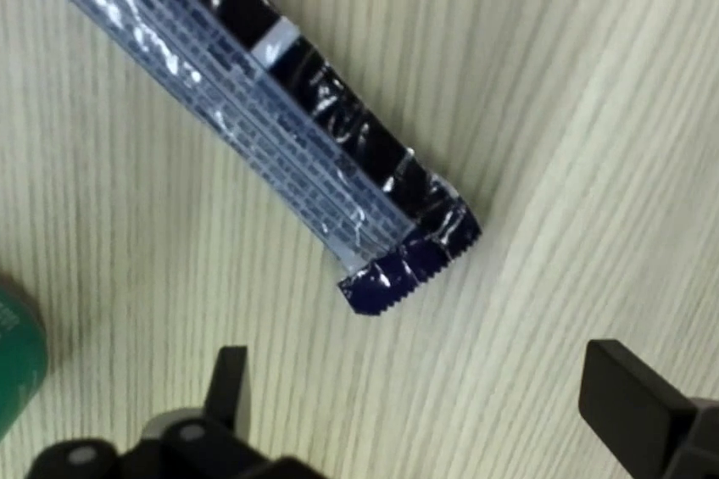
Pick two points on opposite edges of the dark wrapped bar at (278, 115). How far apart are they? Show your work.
Real span ≈ 3.4 cm
Opposite edges: (238, 153), (331, 67)
Span in the image = √((331 − 238)² + (153 − 67)²) = 127 px
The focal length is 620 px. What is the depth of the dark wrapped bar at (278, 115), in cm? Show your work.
Depth = focal length × real span ÷ span in the image = 620 × 3.4 ÷ 127 = 16.6 cm
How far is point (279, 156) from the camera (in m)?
0.169
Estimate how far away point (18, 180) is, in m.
0.194
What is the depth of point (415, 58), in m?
0.179
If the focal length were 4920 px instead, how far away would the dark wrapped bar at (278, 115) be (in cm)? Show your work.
Depth = focal length × real span ÷ span in the image = 4920 × 3.4 ÷ 127 = 131.7 cm
